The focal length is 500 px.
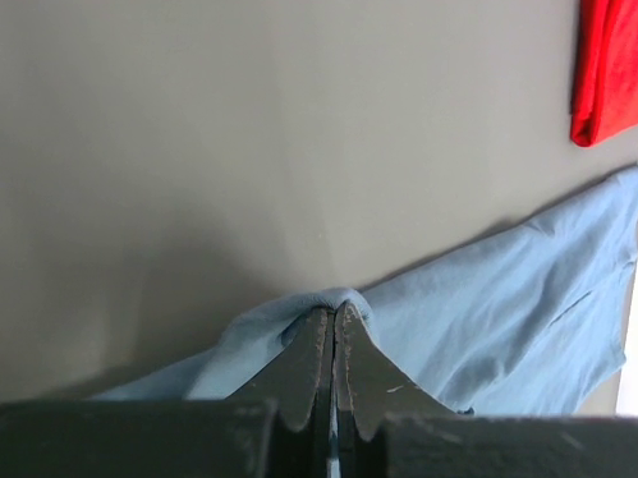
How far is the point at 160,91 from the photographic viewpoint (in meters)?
0.141

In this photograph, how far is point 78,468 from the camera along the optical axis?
0.105ft

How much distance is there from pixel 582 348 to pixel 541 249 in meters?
0.222

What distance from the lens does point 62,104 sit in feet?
0.407

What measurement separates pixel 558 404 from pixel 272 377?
46.2 centimetres

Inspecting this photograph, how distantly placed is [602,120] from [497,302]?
17.5cm

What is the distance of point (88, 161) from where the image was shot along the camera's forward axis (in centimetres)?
13.1

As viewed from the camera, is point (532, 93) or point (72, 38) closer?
point (72, 38)

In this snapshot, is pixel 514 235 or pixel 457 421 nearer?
pixel 457 421

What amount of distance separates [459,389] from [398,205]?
131 mm

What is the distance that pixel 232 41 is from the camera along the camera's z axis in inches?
6.09

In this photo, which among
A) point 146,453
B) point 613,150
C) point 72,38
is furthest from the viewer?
point 613,150

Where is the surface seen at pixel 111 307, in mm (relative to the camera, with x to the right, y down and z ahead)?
(-59, 19, 142)

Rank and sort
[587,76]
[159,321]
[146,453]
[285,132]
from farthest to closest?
[587,76]
[285,132]
[159,321]
[146,453]

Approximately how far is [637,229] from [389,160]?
1.765 feet

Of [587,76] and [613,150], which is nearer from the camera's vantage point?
[587,76]

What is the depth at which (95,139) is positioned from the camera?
0.430ft

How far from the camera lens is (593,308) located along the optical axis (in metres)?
0.500

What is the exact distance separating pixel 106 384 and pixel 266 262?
0.065 metres

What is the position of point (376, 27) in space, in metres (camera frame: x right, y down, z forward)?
(0.023, -0.084, 0.200)

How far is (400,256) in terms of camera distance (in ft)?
0.793

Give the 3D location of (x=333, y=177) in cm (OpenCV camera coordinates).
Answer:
(0.6, -2.4, 19.8)

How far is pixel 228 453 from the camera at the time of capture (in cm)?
3.2
